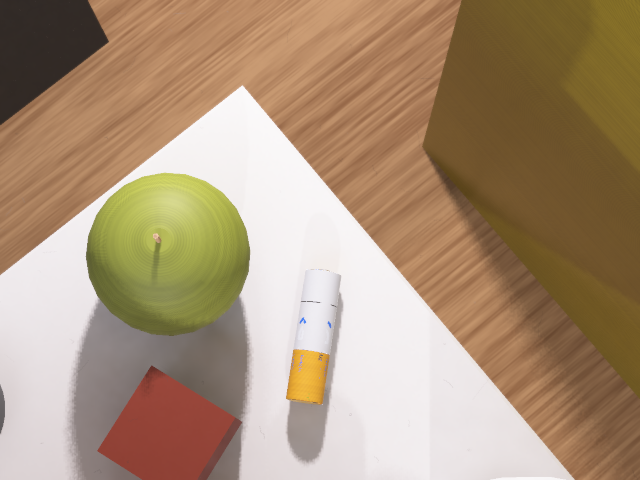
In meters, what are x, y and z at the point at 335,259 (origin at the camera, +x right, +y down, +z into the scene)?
(0.008, 0.010, 0.649)

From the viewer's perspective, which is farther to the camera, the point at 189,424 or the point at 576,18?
the point at 576,18

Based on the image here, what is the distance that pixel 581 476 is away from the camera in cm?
122.1

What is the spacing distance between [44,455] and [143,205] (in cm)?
14.3

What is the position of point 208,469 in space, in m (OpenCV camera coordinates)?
(-0.053, 0.109, 0.608)

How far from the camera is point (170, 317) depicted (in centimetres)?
58.8

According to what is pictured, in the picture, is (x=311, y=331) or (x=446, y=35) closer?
(x=311, y=331)

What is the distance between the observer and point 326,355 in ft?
2.053

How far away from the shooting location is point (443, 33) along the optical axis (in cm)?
130.3

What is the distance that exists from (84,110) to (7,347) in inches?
26.79

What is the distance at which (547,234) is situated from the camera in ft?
3.649

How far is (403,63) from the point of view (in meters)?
1.298

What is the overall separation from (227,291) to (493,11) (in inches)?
13.76

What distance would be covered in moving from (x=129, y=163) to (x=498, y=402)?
722 millimetres

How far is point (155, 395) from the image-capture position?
1.939ft

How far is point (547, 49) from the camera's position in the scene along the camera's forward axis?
816 millimetres

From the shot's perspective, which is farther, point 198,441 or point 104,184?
point 104,184
